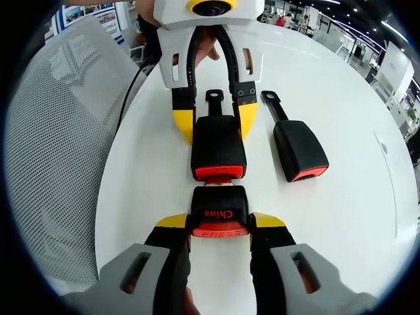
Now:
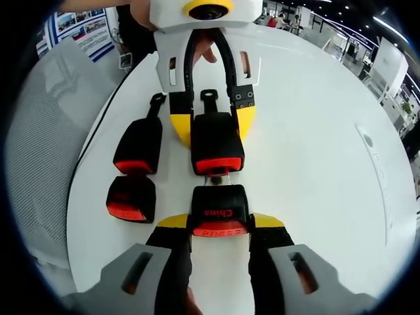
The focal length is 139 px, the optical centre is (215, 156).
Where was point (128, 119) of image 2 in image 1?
hidden
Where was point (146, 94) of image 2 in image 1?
hidden
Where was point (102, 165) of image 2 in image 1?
[152, 167]
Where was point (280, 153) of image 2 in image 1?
[332, 158]
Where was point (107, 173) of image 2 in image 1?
[162, 178]
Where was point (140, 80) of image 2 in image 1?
hidden
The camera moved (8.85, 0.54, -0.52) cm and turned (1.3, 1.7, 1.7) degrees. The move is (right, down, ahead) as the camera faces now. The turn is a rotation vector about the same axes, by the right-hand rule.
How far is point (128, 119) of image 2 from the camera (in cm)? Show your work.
In image 1: hidden, so can't triangulate
Depth by eye ≈ 20.0 cm
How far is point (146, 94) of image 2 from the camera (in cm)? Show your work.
In image 1: hidden, so can't triangulate
Depth by eye ≈ 23.5 cm
